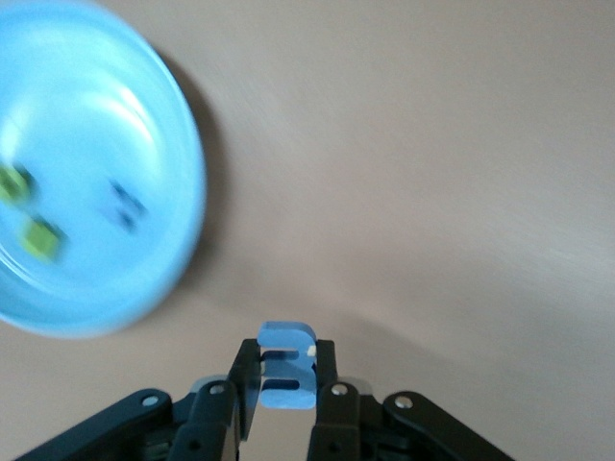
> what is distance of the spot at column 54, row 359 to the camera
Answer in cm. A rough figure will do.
26
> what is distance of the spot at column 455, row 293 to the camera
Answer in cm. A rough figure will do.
22
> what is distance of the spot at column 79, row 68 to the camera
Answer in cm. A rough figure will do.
23
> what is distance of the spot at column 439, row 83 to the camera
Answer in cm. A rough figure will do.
21
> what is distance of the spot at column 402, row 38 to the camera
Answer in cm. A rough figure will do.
21
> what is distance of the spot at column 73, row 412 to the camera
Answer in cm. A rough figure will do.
27
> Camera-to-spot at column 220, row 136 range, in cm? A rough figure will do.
23
